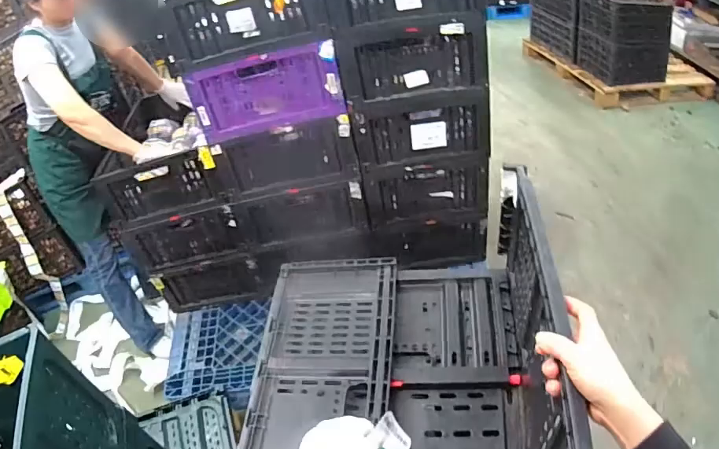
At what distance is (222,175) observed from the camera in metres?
1.33

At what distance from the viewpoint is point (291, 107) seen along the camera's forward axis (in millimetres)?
1234

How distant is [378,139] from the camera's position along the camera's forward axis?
133.3cm

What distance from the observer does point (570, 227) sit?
185.4cm

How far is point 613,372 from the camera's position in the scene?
0.37 meters

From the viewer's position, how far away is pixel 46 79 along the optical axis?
3.450ft

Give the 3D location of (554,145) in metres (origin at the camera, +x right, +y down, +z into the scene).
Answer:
(0.927, -0.407, 2.160)

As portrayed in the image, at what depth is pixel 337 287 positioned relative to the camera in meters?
0.77

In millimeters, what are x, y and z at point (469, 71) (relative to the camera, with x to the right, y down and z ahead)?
(285, -402, 1185)

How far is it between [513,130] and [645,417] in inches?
83.73

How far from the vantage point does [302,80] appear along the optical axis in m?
1.20

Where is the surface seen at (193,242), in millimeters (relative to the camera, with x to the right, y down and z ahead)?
(-524, 46, 1475)

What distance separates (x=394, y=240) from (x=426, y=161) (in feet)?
0.96

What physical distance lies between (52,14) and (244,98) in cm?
61.2

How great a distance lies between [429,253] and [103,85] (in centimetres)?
117.0

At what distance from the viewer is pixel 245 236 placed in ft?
4.86
